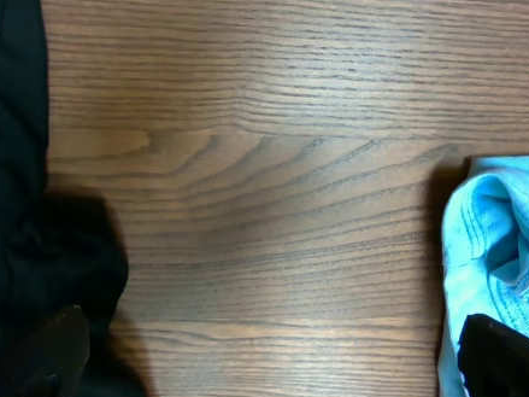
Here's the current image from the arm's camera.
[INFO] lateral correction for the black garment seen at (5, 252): left 0.143m
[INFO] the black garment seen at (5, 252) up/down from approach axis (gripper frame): down 0.048m
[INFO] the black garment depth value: 0.205m
